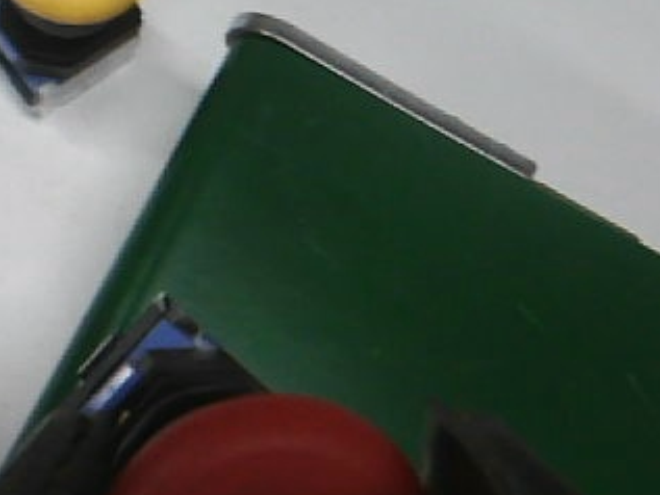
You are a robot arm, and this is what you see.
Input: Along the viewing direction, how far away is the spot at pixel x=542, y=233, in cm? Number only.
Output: 25.1
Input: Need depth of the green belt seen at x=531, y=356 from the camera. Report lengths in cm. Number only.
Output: 24.5
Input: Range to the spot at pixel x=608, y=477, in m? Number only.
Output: 0.246
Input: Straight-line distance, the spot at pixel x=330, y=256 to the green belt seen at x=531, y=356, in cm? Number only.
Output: 5.4
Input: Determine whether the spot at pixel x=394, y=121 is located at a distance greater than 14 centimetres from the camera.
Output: Yes
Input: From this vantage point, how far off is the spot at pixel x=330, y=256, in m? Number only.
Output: 0.234
